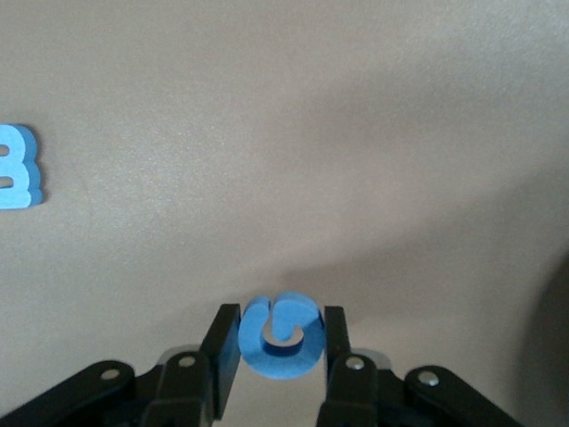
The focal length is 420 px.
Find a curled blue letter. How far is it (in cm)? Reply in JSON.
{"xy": [288, 362], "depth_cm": 14.9}
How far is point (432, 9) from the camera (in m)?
0.173
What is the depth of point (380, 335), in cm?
18.9
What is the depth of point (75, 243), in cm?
19.1
